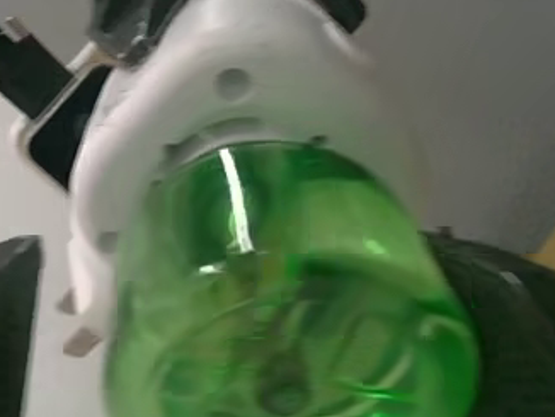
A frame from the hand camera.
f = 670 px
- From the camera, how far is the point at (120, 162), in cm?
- The depth is 10.6 cm.
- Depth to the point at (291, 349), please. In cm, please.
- Maybe 8.0 cm.
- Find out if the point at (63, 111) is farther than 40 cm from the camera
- No.
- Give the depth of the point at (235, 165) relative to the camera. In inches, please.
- It's 3.7 in away.
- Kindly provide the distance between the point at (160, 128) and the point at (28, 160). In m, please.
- The distance is about 0.120 m.
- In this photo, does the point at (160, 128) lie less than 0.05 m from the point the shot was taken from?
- No.
